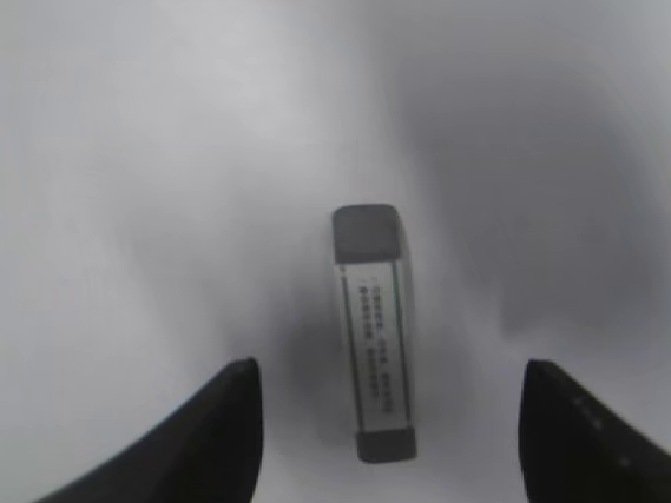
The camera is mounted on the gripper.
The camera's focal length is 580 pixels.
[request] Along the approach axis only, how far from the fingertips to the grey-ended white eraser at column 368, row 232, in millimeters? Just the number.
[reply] 27
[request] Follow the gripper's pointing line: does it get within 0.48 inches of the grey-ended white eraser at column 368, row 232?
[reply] no
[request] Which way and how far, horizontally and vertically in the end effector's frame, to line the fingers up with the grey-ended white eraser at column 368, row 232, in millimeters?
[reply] left 5 and up 28
